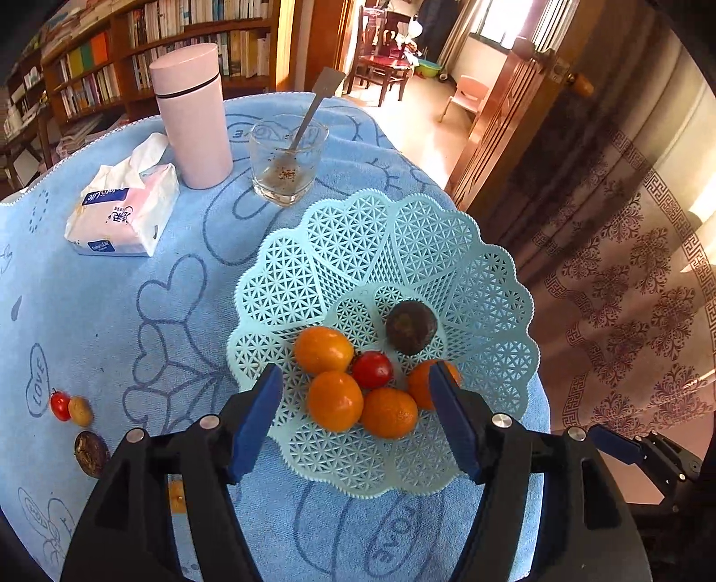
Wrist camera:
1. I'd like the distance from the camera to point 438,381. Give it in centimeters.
10.4 cm
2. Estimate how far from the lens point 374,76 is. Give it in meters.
2.013 m
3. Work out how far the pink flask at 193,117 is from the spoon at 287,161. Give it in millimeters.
104 mm
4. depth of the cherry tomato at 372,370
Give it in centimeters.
17.9 cm
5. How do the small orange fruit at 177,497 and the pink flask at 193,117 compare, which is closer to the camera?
the small orange fruit
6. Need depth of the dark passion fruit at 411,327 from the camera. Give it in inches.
7.6 in
